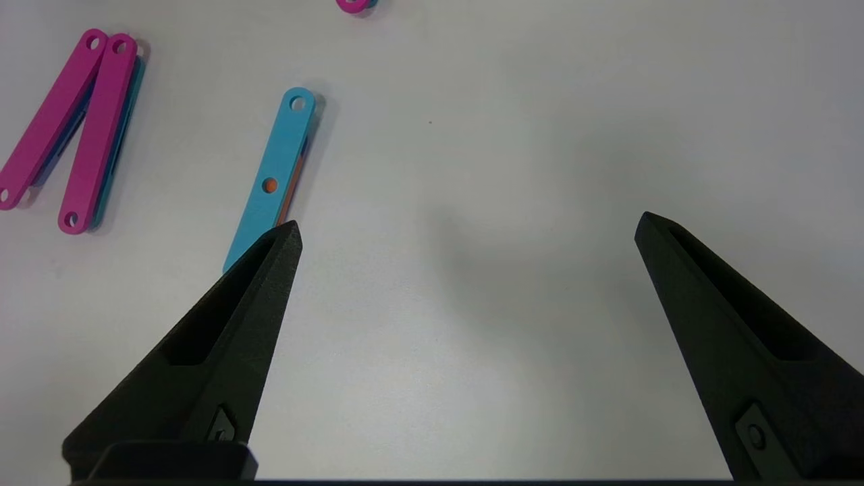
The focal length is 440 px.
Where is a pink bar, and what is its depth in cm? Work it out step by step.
Location: (118, 58)
Endpoints: (71, 233), (125, 34)
Span in pixels = √((125 − 71)² + (233 − 34)²) = 206 px
Real span ≈ 12.8 cm
Distance from the camera = focal length × real span / span in pixels = 440 × 12.8 / 206 = 27.3 cm
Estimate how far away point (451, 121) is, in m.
0.250
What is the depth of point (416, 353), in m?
0.237
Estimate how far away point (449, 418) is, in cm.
22.9
